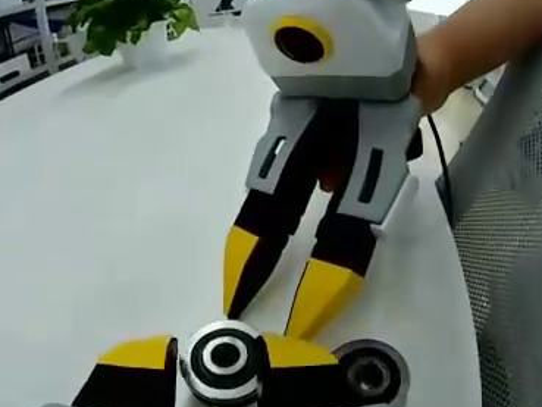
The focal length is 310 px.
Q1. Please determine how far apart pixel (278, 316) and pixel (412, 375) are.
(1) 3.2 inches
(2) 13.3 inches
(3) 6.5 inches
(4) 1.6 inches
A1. 1

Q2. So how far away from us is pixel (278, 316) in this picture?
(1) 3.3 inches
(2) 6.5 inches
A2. 2

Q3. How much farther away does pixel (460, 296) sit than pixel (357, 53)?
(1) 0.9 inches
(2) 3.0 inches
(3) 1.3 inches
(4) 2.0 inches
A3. 4

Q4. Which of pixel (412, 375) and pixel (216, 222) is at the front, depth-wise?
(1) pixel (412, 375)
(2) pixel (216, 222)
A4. 1

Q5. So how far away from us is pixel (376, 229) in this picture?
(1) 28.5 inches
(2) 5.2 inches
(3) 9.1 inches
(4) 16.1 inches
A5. 2

